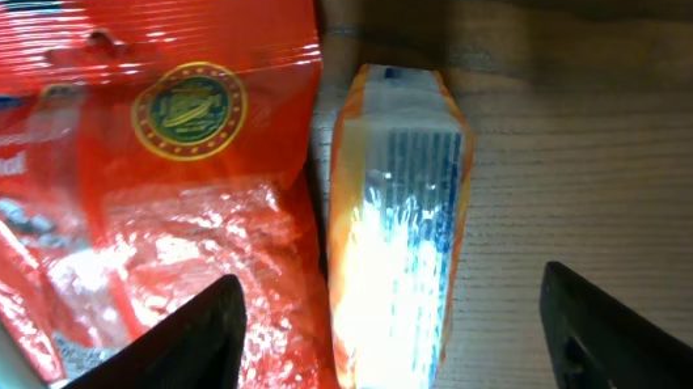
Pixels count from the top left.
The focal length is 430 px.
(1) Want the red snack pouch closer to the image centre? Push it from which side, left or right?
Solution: Left
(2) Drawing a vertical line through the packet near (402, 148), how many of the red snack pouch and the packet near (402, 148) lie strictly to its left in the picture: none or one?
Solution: One
